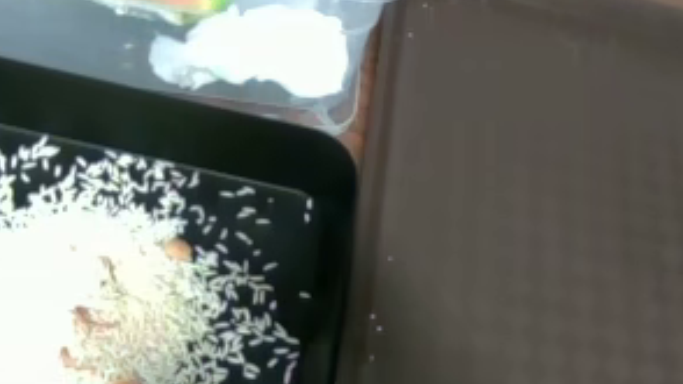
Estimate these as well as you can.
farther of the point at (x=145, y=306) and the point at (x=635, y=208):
the point at (x=635, y=208)
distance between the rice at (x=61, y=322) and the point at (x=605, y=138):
31.1 centimetres
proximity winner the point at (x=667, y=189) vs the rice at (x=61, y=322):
the rice at (x=61, y=322)
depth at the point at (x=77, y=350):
31.7 centimetres
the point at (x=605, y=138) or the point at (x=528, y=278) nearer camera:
the point at (x=528, y=278)
